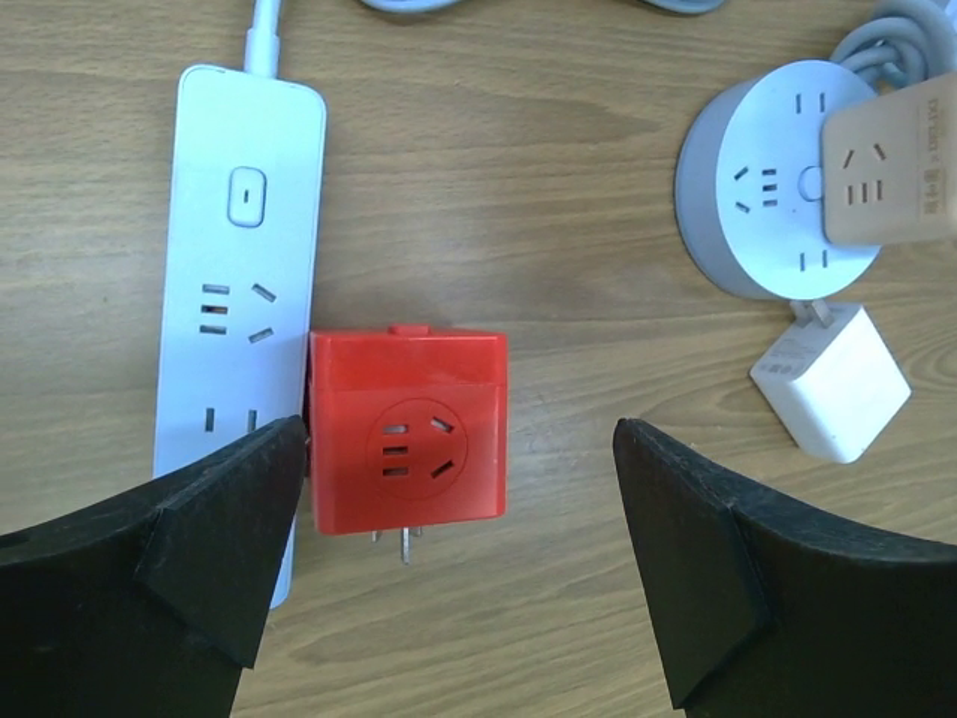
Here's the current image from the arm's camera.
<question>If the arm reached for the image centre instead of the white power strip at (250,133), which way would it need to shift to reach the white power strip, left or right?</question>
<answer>Left.</answer>
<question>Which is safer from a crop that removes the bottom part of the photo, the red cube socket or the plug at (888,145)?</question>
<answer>The plug.</answer>
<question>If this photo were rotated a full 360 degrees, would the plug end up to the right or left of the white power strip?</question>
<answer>Right.</answer>
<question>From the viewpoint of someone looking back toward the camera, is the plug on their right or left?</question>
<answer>Left.</answer>
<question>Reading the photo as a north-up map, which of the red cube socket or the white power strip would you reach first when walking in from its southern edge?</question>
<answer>The red cube socket.</answer>
